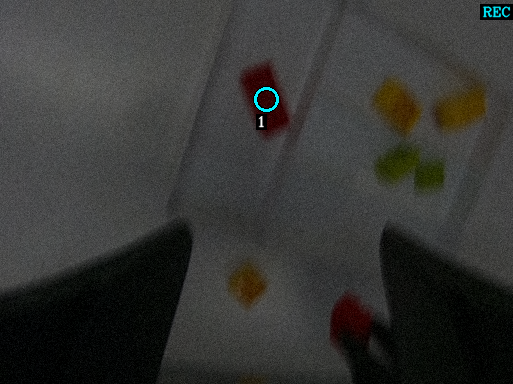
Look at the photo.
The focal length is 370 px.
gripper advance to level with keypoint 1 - 22 cm
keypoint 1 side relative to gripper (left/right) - left
